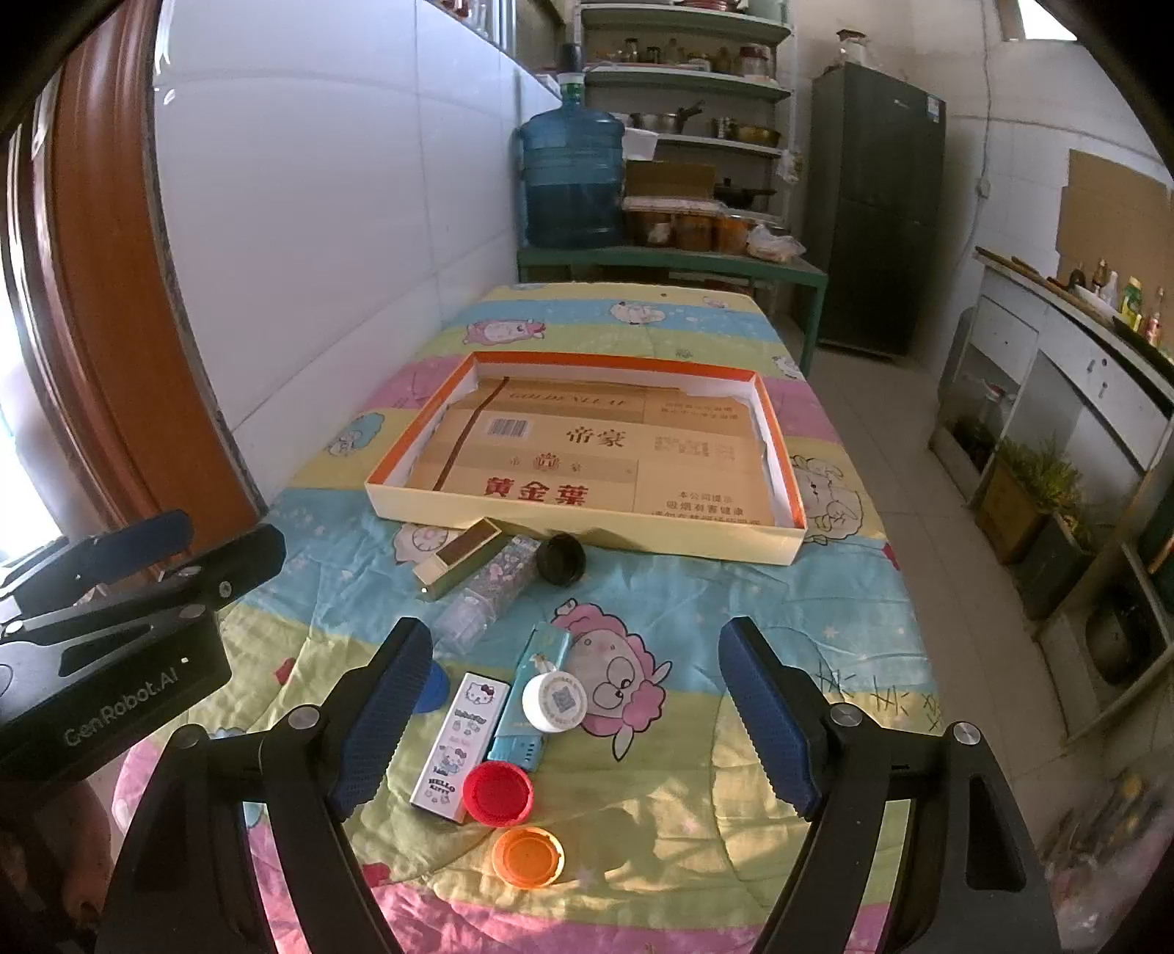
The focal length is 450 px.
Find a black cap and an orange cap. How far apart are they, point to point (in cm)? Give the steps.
Black cap: pixel (560, 558), depth ≈ 26.5 cm
Orange cap: pixel (527, 856), depth ≈ 15.1 cm
Difference across the image ≈ 12.0 cm
Depth difference = 26.5 − 15.1 = 11.4 cm
Straight-line distance = √(difference across the image² + depth difference²) = √(12.0² + 11.4²) = 16.6 cm
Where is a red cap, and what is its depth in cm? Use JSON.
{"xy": [495, 793], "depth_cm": 16.2}
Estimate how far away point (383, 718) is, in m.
0.080
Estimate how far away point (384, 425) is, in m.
0.415
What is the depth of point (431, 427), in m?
0.382
